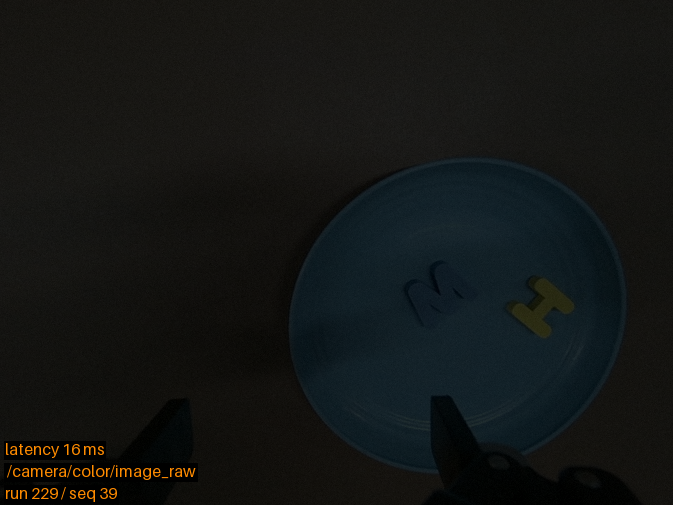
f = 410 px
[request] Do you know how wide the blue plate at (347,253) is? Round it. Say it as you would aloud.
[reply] Eight inches
